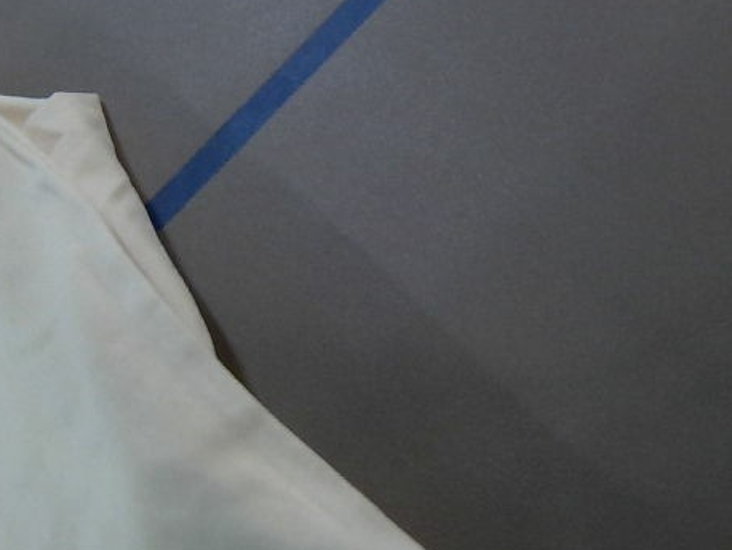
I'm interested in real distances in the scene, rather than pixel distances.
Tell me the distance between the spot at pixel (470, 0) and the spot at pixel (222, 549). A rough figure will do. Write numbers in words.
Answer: Sixteen centimetres
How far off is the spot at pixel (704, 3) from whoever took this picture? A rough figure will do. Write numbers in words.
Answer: Nineteen centimetres
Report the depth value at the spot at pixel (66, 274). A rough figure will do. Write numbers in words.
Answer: Twenty-one centimetres
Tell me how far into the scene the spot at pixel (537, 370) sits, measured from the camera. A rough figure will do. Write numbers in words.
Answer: Eighteen centimetres
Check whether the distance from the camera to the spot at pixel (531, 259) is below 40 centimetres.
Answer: Yes
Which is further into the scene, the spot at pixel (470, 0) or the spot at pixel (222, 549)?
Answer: The spot at pixel (470, 0)
